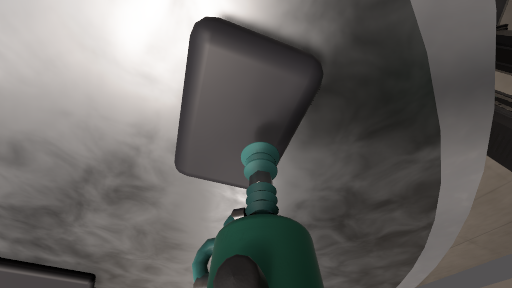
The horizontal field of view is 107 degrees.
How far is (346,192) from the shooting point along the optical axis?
0.226 meters

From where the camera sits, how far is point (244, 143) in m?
0.147

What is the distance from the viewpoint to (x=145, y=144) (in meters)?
0.184

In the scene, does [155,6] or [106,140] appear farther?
[106,140]

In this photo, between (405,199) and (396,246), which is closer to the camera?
(405,199)

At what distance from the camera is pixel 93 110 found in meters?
0.163

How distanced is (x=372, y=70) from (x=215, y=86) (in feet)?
0.383

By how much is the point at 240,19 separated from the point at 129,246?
1.147 ft

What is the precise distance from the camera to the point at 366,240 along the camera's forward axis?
0.292 meters

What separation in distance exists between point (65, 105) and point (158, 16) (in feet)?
0.372

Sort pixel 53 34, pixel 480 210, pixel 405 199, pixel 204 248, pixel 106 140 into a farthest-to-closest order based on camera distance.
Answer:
pixel 480 210 → pixel 405 199 → pixel 106 140 → pixel 53 34 → pixel 204 248

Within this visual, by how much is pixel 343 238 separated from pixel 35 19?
388mm

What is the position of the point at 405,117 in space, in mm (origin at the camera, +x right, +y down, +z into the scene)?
(131, -23, 168)

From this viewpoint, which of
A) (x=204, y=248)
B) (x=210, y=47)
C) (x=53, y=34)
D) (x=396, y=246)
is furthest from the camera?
(x=396, y=246)

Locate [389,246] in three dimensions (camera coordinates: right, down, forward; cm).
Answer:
(21.0, 16.1, 30.3)

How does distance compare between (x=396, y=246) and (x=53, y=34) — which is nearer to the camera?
(x=53, y=34)

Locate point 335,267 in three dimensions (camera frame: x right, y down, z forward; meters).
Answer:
(0.143, 0.223, 0.348)

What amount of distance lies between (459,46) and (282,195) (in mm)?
195

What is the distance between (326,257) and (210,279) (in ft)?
1.082

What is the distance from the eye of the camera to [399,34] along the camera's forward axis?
131 mm

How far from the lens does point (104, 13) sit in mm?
123

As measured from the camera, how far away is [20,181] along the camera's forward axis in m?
0.213

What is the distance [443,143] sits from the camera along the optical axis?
185 millimetres
